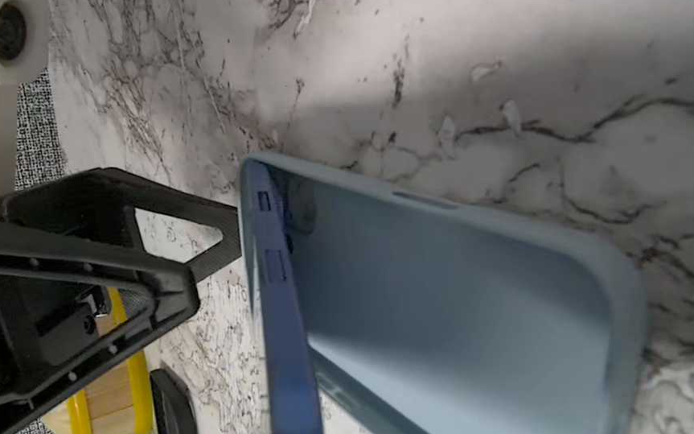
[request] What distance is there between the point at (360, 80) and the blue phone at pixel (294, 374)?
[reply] 3.9 inches
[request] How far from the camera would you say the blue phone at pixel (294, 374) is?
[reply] 3.3 inches
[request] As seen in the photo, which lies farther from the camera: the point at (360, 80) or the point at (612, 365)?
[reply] the point at (360, 80)
